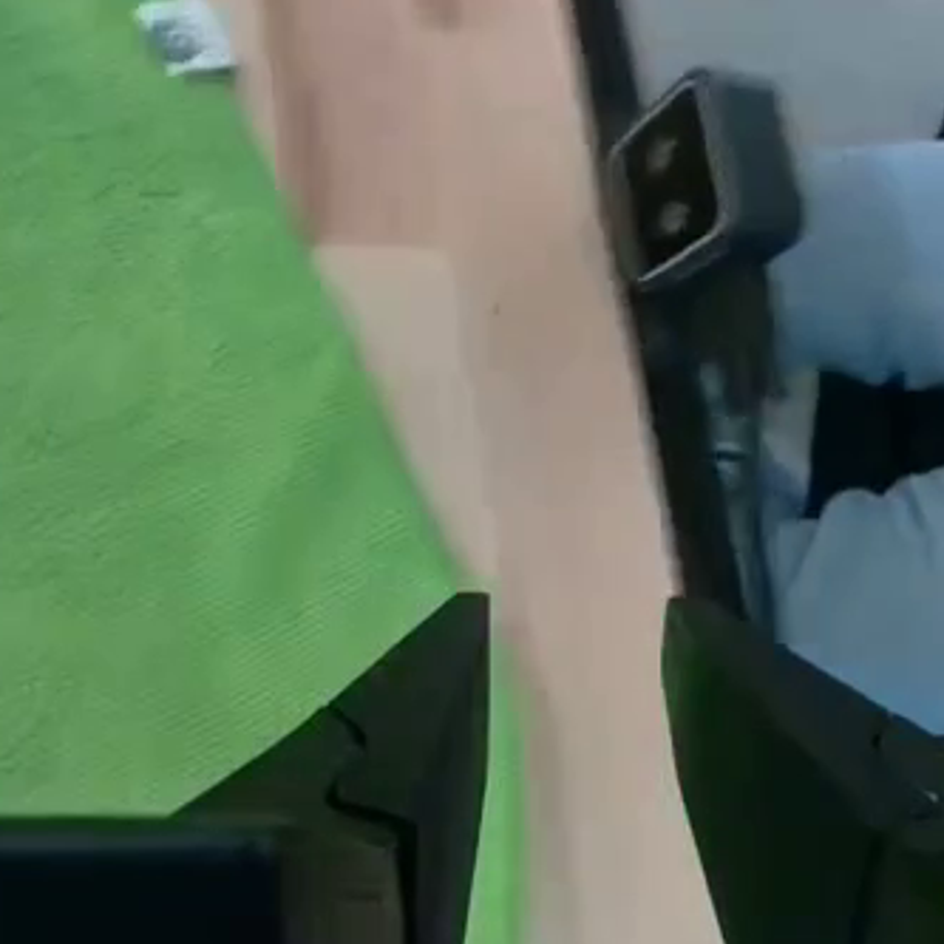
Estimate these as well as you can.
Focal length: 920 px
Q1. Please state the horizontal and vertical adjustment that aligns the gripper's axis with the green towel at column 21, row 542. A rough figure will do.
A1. Left by 5 in, down by 1 in.

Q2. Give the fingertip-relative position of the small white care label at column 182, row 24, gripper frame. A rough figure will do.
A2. Left by 4 in, up by 3 in, forward by 6 in.

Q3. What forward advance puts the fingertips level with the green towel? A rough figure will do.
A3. Around 3 in.

